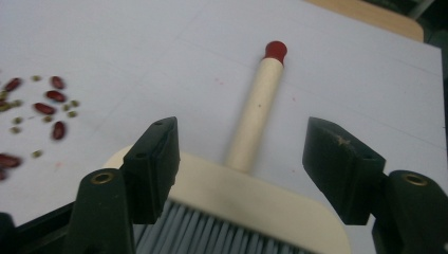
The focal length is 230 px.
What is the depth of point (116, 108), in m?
0.191
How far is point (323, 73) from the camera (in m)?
0.243
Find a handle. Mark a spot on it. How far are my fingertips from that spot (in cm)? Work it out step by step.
Where the fingertips would meet: at (241, 140), depth ~ 11.2 cm
Handle: at (257, 113), depth ~ 20.1 cm
Ahead = object depth - fingertip depth = 20.1 - 11.2 = 8.9 cm
Right of the fingertips ~ 2.1 cm
Down from the fingertips ~ -1.8 cm
Distance = sqrt(ahead**2 + right**2 + down**2) = sqrt(8.9**2 + 2.1**2 + (-1.8)**2) = 9.3 cm
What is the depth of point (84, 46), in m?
0.221
